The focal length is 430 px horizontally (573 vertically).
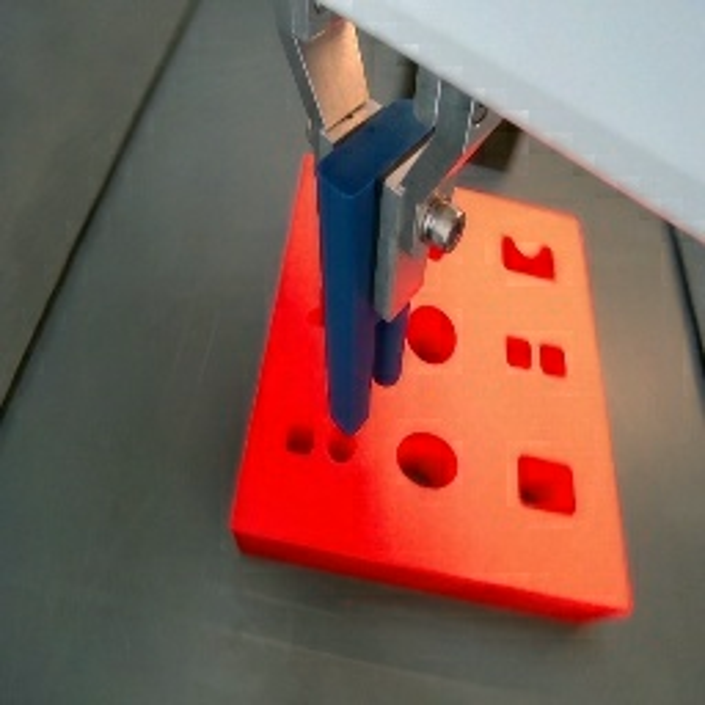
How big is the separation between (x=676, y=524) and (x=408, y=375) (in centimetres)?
22.2

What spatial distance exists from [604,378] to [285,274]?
0.270 m

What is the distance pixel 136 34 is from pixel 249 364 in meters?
0.286

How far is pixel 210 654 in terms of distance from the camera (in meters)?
0.255

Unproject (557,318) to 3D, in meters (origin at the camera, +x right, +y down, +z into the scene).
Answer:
(0.155, -0.020, 0.312)

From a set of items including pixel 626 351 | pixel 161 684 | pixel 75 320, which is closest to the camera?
pixel 161 684

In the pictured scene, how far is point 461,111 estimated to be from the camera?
0.095m

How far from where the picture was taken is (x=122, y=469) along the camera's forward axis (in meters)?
0.289

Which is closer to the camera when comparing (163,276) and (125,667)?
(125,667)

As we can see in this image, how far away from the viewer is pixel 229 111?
0.431 metres

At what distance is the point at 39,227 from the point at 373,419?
0.275 m

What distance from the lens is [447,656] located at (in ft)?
0.876

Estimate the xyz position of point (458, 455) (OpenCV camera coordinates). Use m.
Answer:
(0.070, 0.046, 0.264)

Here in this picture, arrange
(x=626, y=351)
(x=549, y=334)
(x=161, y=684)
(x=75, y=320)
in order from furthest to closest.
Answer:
(x=626, y=351) → (x=75, y=320) → (x=549, y=334) → (x=161, y=684)

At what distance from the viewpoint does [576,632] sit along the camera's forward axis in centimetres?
28.0

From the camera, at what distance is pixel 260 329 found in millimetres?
341

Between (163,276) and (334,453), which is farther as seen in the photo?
(163,276)

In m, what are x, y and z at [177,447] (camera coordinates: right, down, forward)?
(-0.116, 0.048, 0.299)

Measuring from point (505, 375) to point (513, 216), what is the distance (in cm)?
11.4

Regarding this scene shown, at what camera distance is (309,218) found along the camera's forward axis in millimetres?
323

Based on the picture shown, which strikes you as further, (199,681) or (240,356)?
(240,356)

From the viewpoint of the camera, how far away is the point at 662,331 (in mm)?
381

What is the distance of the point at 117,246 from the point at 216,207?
85 millimetres
